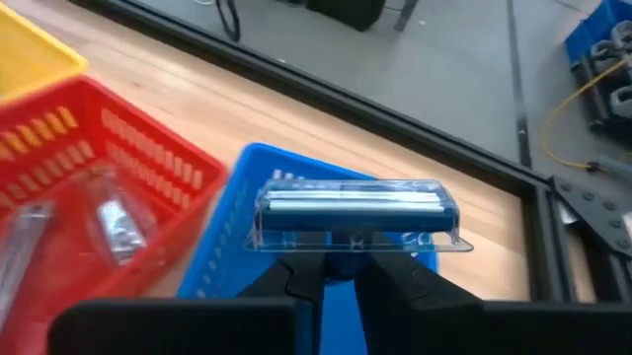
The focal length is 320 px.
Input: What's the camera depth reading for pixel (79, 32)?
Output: 29.3 centimeters
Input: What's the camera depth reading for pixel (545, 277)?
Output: 22.3 centimeters
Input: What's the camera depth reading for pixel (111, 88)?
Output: 26.0 centimeters
